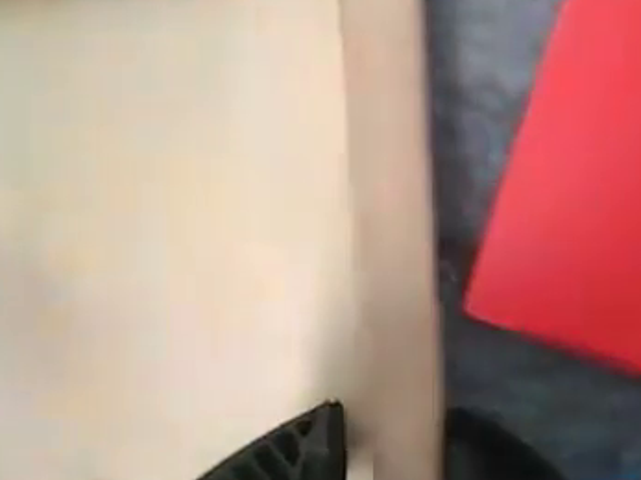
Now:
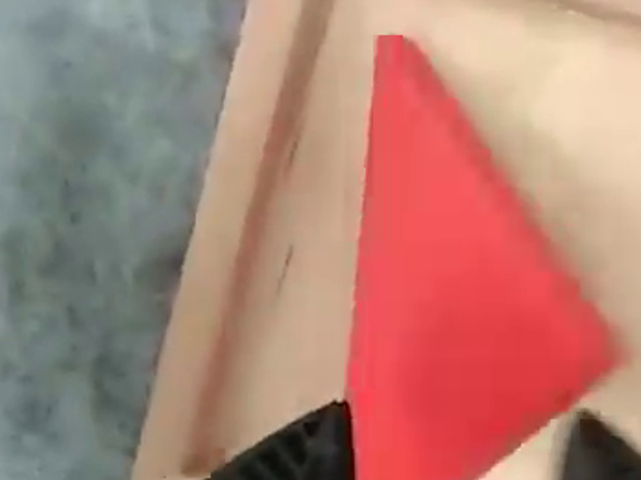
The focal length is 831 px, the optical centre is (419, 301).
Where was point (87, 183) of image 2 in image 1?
out of view
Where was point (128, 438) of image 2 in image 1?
out of view
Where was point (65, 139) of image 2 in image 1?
out of view
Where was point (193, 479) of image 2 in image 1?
out of view
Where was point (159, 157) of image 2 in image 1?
out of view
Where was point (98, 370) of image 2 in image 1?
out of view
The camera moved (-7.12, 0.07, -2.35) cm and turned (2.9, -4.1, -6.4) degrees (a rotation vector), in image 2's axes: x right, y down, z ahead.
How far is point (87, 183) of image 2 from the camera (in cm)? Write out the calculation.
Same point in image 1: out of view, so can't triangulate
Depth ~ 16.0 cm
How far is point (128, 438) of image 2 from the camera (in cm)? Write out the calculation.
Same point in image 1: out of view, so can't triangulate
Depth ~ 16.5 cm
